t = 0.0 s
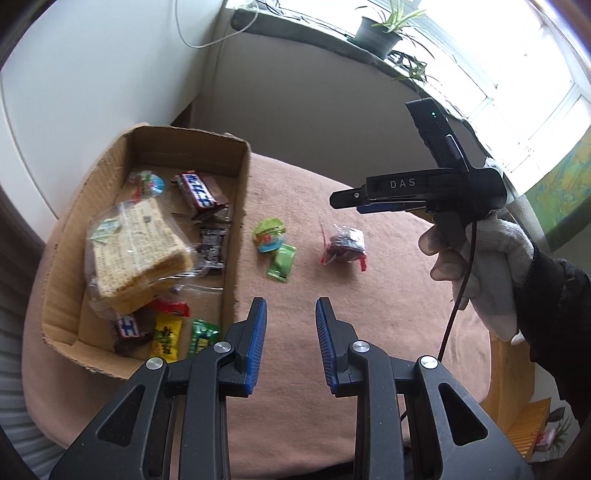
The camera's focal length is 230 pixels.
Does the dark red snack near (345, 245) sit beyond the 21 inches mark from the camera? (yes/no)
no
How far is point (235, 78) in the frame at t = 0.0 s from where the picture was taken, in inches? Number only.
21.7
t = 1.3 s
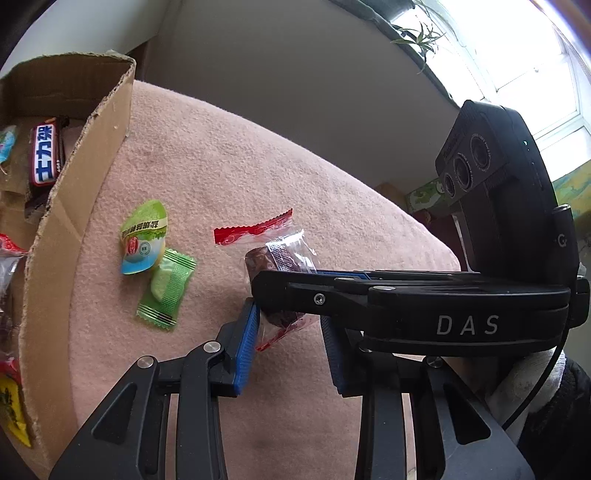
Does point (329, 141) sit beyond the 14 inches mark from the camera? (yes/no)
yes
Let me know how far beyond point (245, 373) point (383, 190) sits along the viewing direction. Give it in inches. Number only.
31.2
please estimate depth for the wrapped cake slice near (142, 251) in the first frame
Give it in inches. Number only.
5.6
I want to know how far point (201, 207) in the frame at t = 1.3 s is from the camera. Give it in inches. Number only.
5.9
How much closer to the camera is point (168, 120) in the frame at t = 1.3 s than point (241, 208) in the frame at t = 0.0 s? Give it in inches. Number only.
2.7
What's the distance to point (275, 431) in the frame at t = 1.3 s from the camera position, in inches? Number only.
4.7
